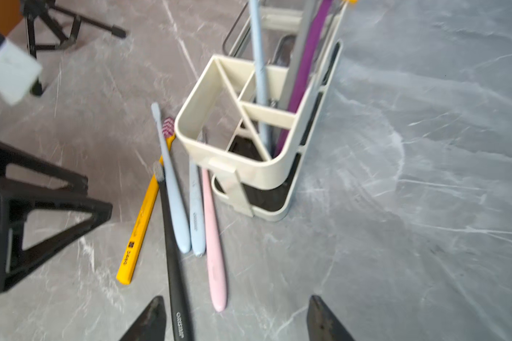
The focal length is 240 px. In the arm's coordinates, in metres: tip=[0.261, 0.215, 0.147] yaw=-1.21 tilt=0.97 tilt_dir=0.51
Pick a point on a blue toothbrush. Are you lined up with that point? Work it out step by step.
Blue toothbrush: at (256, 52)
Where the gripper would land if lowered straight down: (269, 309)
Error right in the picture ~ 0.011 m (measured in the arm's xy plane; from this camera angle, the point appears left of the landing spot)
Error up in the picture ~ 0.137 m
Picture right, in the arm's axes = (cos(yaw), sin(yaw)) = (cos(-1.21), sin(-1.21)) = (0.353, -0.936)
Picture up, in the arm's axes = (-sin(yaw), cos(yaw)) = (0.936, 0.353)
Move = error right * picture right + error up * picture up = 0.011 * (0.353, -0.936) + 0.137 * (0.936, 0.353) = (0.132, 0.038) m
New position = tip + move = (0.261, 0.215) + (0.132, 0.038) = (0.393, 0.253) m
Distance to move = sqrt(0.132**2 + 0.038**2) = 0.137 m
Lined up (within 0.02 m)? 0.137 >= 0.02, so no
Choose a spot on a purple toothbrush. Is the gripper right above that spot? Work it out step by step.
Purple toothbrush: at (315, 37)
Where the gripper would land if lowered straight down: (269, 309)
Error right in the picture ~ 0.045 m
Error up in the picture ~ 0.119 m
Picture right, in the arm's axes = (cos(yaw), sin(yaw)) = (cos(-1.21), sin(-1.21)) = (0.353, -0.936)
Picture up, in the arm's axes = (-sin(yaw), cos(yaw)) = (0.936, 0.353)
Move = error right * picture right + error up * picture up = 0.045 * (0.353, -0.936) + 0.119 * (0.936, 0.353) = (0.127, 0.000) m
New position = tip + move = (0.261, 0.215) + (0.127, 0.000) = (0.388, 0.215) m
Distance to move = sqrt(0.127**2 + 0.000**2) = 0.127 m
Lined up (within 0.02 m)? 0.127 >= 0.02, so no
